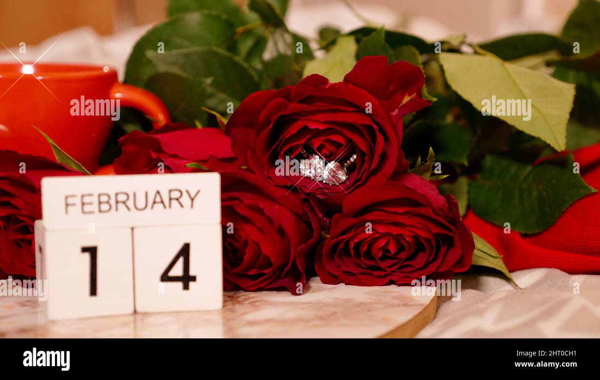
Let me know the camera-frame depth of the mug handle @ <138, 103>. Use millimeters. 444
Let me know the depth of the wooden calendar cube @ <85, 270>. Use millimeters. 343
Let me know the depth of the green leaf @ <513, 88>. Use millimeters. 424
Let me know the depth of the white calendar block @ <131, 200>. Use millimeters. 343
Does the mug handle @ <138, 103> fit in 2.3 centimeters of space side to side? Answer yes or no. No.
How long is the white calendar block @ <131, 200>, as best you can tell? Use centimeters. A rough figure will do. 7
